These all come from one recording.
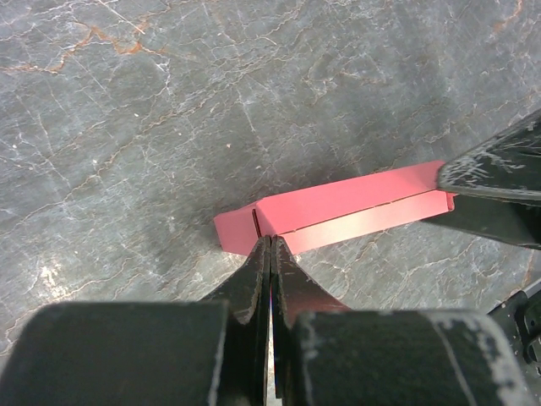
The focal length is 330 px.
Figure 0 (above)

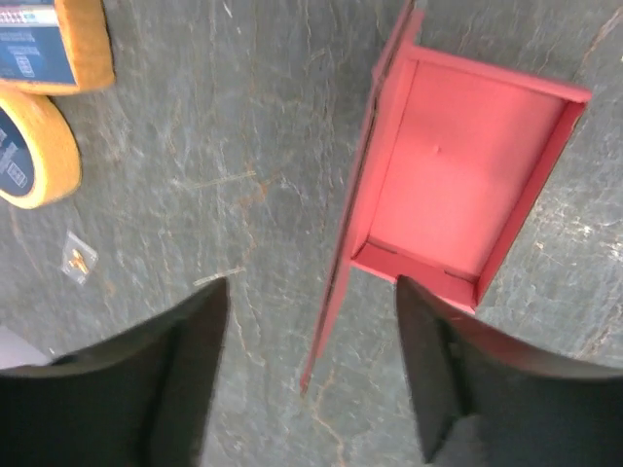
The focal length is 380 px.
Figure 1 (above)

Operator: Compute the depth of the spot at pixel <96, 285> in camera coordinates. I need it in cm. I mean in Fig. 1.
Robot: 43.3 cm
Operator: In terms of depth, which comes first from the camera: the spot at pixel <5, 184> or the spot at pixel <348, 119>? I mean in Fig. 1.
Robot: the spot at pixel <348, 119>
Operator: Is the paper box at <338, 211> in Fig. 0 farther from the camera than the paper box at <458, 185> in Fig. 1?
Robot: no
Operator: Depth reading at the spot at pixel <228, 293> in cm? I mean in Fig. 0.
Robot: 8.6 cm
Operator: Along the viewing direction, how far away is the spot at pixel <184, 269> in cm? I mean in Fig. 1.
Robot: 35.7 cm
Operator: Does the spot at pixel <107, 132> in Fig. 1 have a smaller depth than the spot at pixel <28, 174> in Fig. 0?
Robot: no
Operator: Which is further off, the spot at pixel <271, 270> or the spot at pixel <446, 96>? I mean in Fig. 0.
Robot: the spot at pixel <446, 96>
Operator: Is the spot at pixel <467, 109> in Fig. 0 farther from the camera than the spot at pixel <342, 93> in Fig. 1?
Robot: yes
